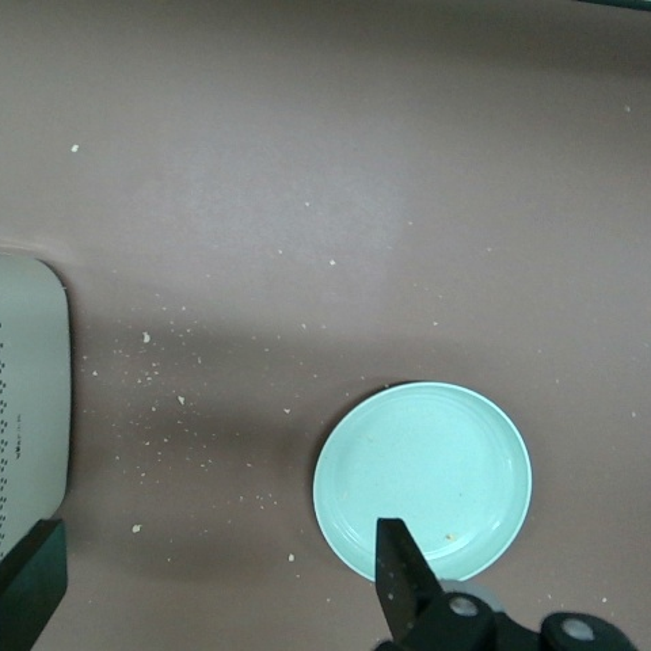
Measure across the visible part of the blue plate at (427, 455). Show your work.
True size ≈ 20.0 cm
Edges: (313, 481), (530, 481)
Size in pixels = 530 − 313 = 217 px
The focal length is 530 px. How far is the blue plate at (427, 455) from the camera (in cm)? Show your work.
Depth = focal length × true size ÷ size in pixels = 530 × 20.0 ÷ 217 = 48.8 cm
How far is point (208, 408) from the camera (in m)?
0.490
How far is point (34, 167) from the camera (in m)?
0.462
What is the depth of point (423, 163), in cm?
46.3
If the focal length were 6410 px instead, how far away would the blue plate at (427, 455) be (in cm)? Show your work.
Depth = focal length × true size ÷ size in pixels = 6410 × 20.0 ÷ 217 = 590.8 cm
